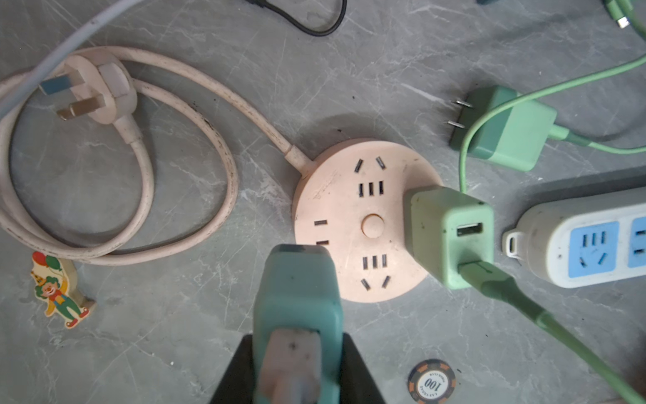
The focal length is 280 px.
Estimate how far from the lens the surface at 101,377 is. Give it in millimetres. Answer in a sentence. -> Its depth is about 210 mm.
Does the surface at 435,175 lie beyond 100 mm of the camera? -> Yes
If you measured straight from the surface at 500,311 to the surface at 307,329 with a ruler, what would you get, in millimetres? Tell me briefly. -> About 230 mm, straight-line.
How far does the surface at 435,175 sit from the surface at 104,213, in millimetres? Answer in a sentence. -> I'd say 223 mm.
Quick one: the surface at 500,311 nearer the lens than the surface at 104,213? -> No
From the camera, how far is the surface at 307,329, in millimetres? Answer in a sentence. -> The depth is 76 mm.
What's the camera's distance to the surface at 473,261, in millimetres? Answer in a sentence. -> The depth is 144 mm.
what's the real distance the surface at 473,261 to the surface at 466,144
Give it in millimetres. Tell me briefly. -> Looks like 64 mm.
